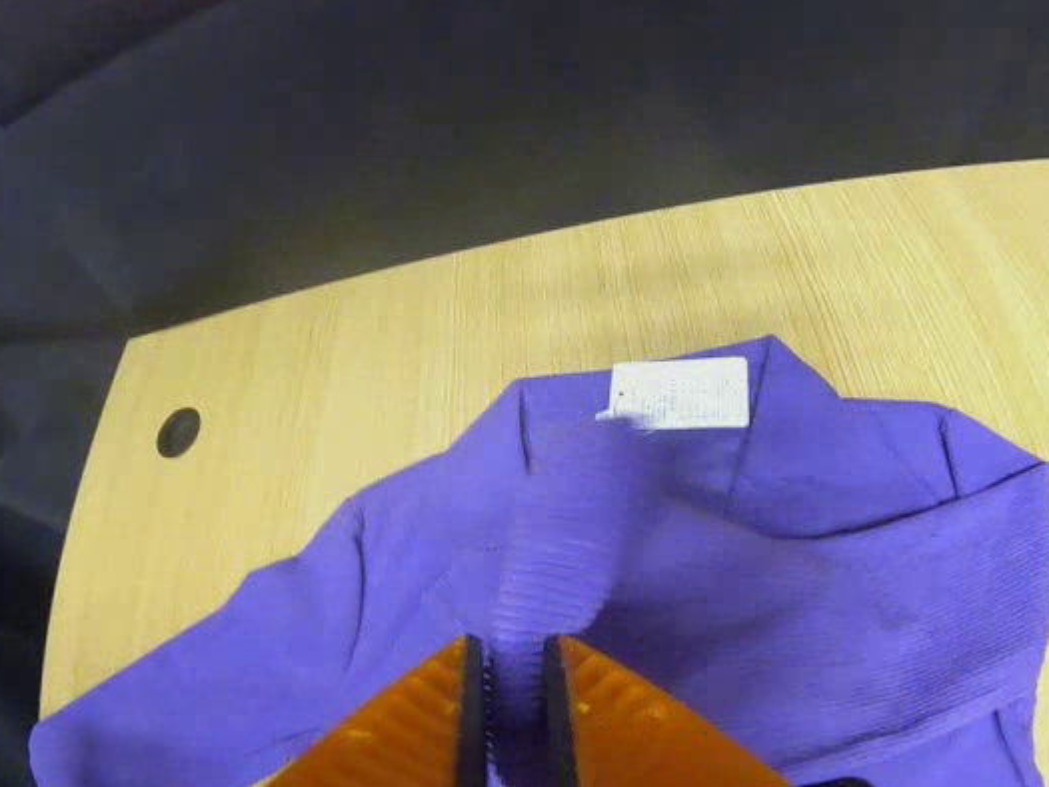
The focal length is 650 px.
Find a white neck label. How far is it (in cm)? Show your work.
Pixel: (680, 394)
Edges: (609, 396), (747, 392)
Size in the image = √((747 - 609)² + (396 - 392)²) = 138 px
Real size ≈ 8.5 cm
Distance = focal length × real size / size in the image = 650 × 8.5 / 138 = 40.0 cm
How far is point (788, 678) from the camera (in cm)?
24.8
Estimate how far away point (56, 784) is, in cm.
34.9
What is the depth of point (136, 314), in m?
0.564
